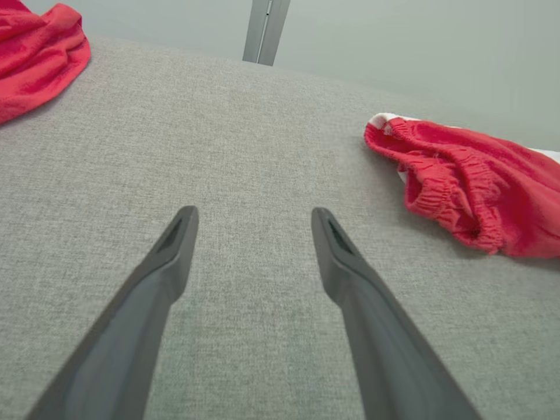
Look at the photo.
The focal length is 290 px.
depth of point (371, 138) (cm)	24.3
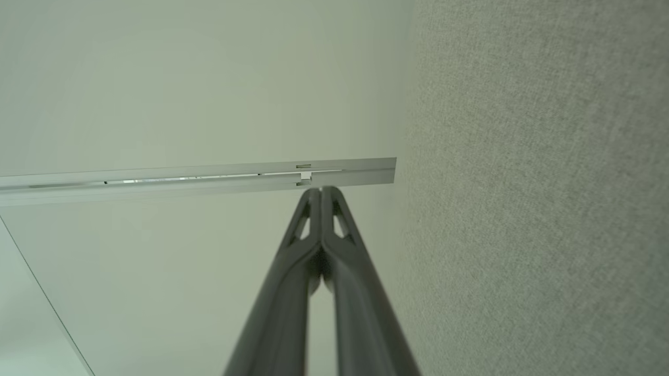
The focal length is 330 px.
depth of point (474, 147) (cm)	23.3
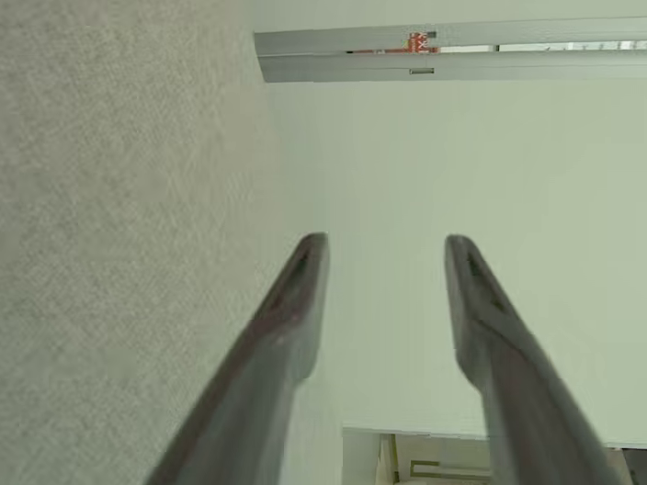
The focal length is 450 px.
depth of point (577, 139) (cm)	60.0
